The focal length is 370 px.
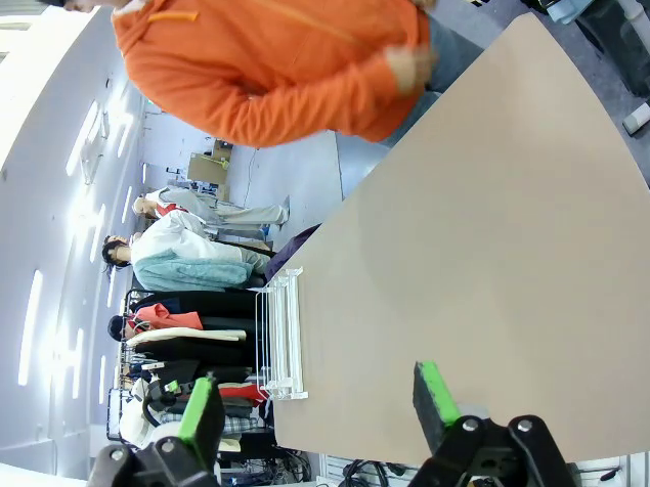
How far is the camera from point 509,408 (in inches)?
16.11

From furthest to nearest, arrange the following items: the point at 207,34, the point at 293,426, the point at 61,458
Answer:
1. the point at 61,458
2. the point at 293,426
3. the point at 207,34

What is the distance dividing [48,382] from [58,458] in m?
0.885

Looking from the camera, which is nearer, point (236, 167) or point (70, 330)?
point (70, 330)

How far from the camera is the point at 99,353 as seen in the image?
4.118 meters

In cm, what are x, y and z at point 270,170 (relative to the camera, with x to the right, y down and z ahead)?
(-59.7, -80.7, 400.2)

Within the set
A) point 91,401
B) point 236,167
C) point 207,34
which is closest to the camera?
point 207,34

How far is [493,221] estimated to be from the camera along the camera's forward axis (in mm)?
485

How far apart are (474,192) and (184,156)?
19.179 feet

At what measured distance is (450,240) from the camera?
564 mm

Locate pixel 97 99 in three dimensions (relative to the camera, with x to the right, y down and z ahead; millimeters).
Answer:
(-2844, -1815, 3793)

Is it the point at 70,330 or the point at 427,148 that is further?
the point at 70,330

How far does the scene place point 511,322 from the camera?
435mm

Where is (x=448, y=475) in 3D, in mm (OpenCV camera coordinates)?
(32, 59, 78)

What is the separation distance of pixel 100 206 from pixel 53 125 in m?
1.491

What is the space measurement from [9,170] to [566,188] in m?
3.654

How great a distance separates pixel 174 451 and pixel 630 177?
17.45 inches

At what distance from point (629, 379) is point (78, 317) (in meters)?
4.702

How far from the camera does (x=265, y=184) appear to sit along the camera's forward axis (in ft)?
13.568

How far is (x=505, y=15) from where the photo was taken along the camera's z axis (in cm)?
128.7

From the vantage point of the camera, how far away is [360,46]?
64.8 centimetres

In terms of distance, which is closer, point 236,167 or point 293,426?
point 293,426

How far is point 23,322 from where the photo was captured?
8.394 ft
